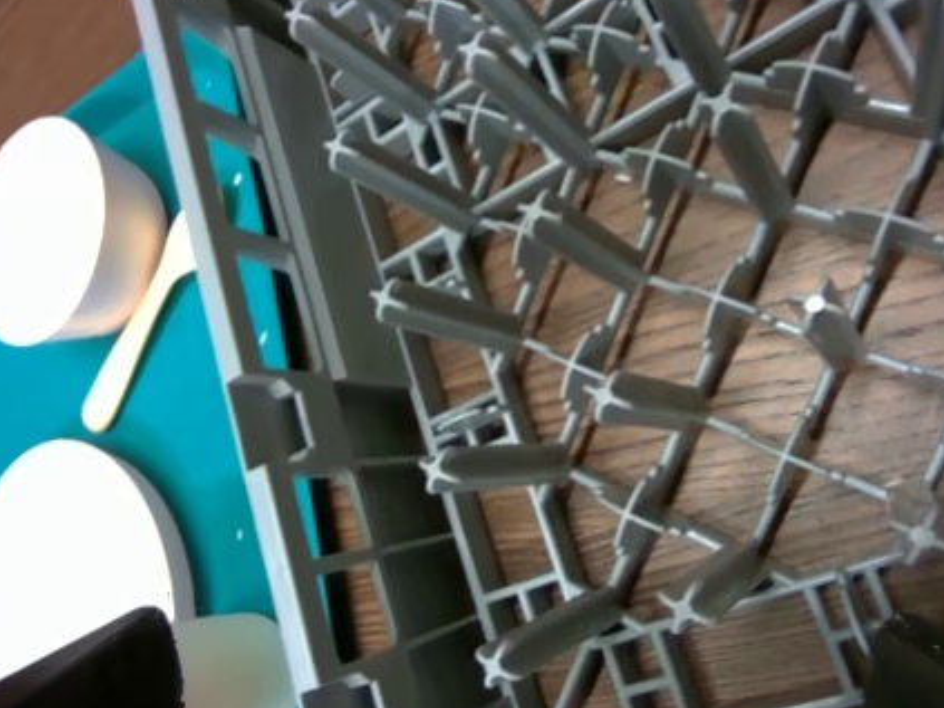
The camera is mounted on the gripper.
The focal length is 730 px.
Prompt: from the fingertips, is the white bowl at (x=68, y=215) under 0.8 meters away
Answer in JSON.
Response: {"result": true}

